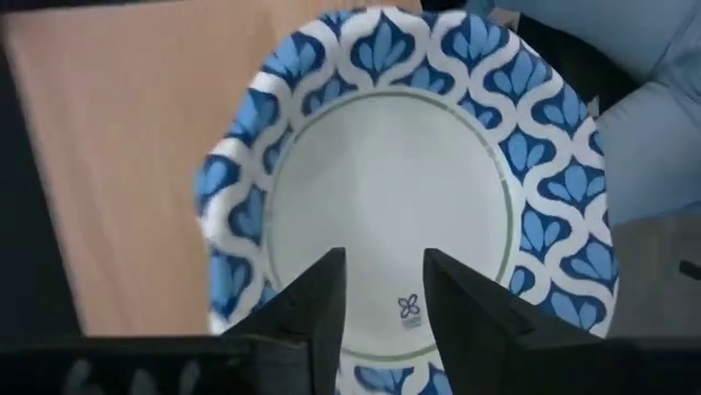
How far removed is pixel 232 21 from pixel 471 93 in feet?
0.406

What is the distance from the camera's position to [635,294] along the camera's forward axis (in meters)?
1.084

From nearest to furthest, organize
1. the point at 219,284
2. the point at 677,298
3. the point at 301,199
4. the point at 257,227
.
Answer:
the point at 219,284
the point at 257,227
the point at 301,199
the point at 677,298

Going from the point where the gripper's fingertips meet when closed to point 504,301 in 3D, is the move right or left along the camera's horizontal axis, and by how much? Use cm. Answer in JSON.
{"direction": "right", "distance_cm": 2.0}

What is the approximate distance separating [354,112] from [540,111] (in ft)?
0.302

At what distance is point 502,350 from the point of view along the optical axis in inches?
2.40

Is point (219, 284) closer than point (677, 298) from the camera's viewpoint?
Yes

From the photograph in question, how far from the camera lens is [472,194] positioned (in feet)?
0.628

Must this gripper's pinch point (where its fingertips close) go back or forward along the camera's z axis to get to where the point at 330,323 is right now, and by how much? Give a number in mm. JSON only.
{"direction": "back", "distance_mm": 38}

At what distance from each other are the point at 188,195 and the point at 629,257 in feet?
4.292

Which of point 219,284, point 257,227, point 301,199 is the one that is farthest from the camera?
point 301,199

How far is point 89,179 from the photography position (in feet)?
0.515

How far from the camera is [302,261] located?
0.554 ft

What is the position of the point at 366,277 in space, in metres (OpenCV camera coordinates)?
(0.006, 0.038, 0.178)

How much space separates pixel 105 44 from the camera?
0.524 ft

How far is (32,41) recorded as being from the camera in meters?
0.153

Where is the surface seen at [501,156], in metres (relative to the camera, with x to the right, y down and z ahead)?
(0.079, -0.024, 0.189)

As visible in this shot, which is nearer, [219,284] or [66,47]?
[219,284]

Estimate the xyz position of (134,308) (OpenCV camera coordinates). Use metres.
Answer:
(-0.101, 0.049, 0.161)

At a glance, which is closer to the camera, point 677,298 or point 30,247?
point 30,247

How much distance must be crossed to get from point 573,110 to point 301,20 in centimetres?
14.3

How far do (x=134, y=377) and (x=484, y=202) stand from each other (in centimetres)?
18.3

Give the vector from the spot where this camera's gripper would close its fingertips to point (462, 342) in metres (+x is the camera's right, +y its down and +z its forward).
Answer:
(0.013, 0.012, -0.033)

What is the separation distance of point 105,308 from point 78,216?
43 mm

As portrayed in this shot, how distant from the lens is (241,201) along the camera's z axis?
0.133 meters

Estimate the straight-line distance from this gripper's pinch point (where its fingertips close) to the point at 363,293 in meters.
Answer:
0.073

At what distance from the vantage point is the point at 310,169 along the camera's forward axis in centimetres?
16.9
